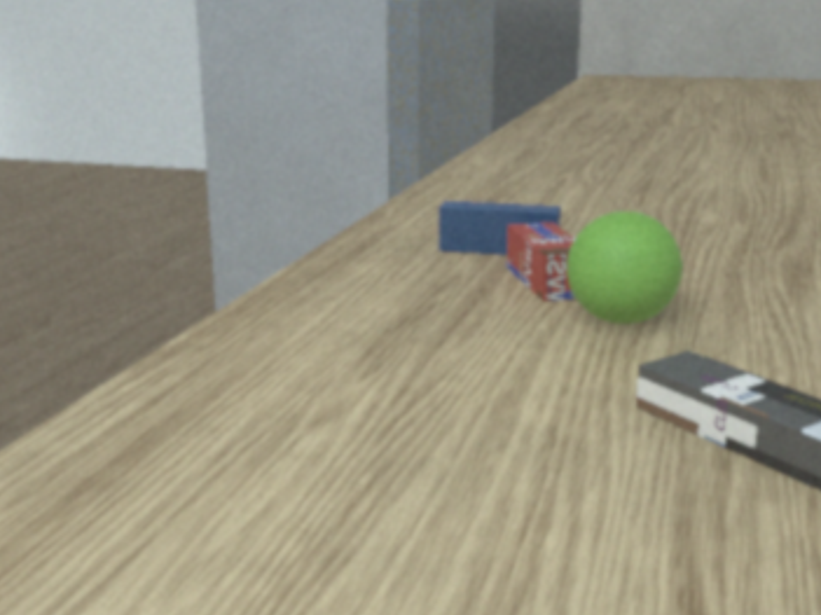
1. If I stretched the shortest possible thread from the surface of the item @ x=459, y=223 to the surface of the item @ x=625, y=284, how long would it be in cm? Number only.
9.2
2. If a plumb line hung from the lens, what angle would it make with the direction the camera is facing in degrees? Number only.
72
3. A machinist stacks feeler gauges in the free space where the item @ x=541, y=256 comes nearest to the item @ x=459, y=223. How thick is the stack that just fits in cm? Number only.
1.7
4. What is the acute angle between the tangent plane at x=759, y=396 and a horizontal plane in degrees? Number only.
1
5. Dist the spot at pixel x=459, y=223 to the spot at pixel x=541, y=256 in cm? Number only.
10.6
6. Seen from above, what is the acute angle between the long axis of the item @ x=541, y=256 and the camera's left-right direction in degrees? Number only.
79
